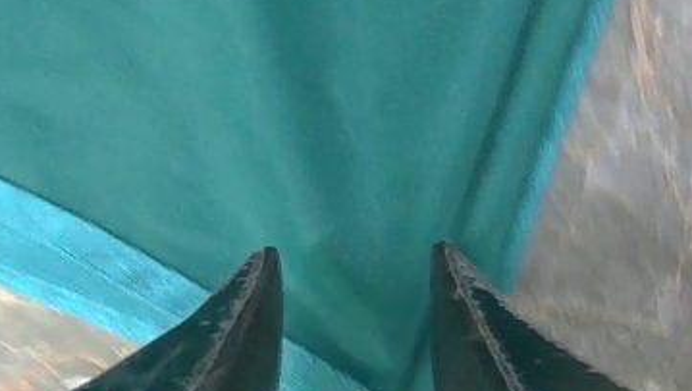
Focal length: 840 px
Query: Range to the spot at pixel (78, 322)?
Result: ~0.184 m
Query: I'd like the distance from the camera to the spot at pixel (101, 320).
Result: ~0.183 m
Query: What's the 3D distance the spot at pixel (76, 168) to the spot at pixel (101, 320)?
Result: ~0.034 m
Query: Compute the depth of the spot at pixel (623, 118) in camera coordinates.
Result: ~0.170 m
